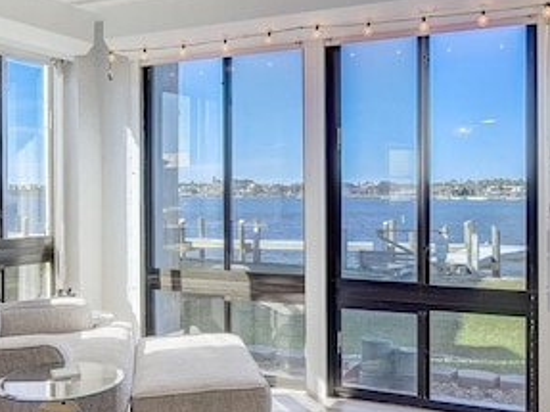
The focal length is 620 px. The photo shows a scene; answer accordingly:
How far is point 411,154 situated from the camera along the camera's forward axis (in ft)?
12.8

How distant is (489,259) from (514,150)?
26.5 inches

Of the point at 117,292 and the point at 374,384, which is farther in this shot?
the point at 117,292

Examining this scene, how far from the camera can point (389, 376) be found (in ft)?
13.2

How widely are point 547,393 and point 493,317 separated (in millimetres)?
508

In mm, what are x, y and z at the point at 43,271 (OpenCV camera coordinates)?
(-1706, 478, 4612)

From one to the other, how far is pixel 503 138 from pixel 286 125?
141 centimetres

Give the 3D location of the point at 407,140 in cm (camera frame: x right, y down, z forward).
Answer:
(84, -41, 392)

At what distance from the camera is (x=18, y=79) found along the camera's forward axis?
445 cm

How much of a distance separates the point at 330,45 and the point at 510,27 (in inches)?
43.8

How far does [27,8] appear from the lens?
3.97 metres

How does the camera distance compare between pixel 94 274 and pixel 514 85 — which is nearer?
pixel 514 85

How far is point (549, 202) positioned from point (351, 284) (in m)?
1.32

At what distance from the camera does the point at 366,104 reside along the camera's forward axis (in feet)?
13.2

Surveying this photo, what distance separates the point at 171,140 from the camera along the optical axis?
473 cm

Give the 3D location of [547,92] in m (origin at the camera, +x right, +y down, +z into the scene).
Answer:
(1.56, -0.65, 3.51)

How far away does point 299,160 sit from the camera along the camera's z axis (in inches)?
166

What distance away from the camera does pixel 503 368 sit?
3733 millimetres

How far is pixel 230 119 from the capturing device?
4.44 m

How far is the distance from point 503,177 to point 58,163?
3129mm
